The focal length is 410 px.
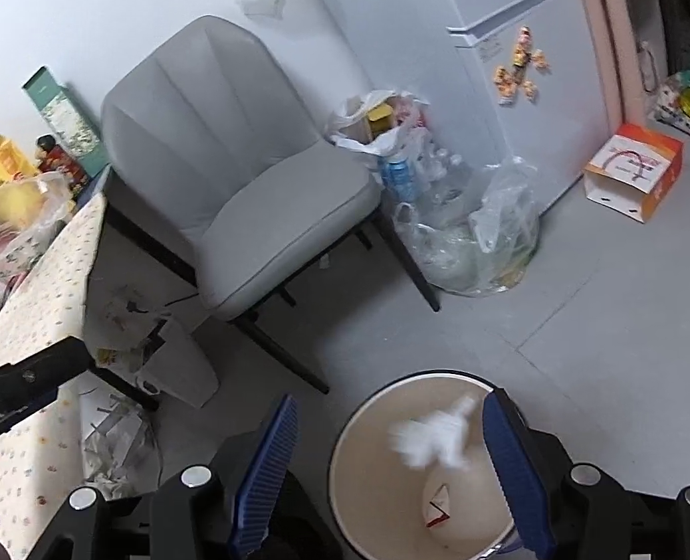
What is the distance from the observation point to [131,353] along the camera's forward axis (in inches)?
50.14

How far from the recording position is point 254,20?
0.968 meters

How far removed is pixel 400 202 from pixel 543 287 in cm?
40.8

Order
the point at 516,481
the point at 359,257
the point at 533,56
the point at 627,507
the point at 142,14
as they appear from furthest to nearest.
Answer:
the point at 359,257 → the point at 142,14 → the point at 533,56 → the point at 516,481 → the point at 627,507

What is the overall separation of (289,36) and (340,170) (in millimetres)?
547

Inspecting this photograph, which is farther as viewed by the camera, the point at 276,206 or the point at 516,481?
the point at 276,206

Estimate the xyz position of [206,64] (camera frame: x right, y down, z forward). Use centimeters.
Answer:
(-36.1, -54.2, 88.6)

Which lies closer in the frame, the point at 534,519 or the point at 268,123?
the point at 534,519

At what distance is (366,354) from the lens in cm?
106.8

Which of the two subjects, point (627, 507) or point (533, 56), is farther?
point (533, 56)

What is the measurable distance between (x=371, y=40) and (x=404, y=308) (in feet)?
2.440

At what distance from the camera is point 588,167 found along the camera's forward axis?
91.2cm

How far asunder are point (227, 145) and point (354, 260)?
54.7cm

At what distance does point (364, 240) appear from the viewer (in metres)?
1.335

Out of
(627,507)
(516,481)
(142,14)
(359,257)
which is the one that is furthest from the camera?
(359,257)

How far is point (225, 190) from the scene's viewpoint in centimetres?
104.3

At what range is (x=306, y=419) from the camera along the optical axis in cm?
104.0

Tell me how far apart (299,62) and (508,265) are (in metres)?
0.829

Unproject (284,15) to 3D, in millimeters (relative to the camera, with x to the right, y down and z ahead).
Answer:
(-194, -762, 994)

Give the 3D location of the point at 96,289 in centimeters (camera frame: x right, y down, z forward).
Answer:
(-84.8, 2.5, 120.1)

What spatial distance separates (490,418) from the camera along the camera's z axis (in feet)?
0.327

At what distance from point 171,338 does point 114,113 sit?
0.689m

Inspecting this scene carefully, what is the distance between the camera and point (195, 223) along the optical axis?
994 mm
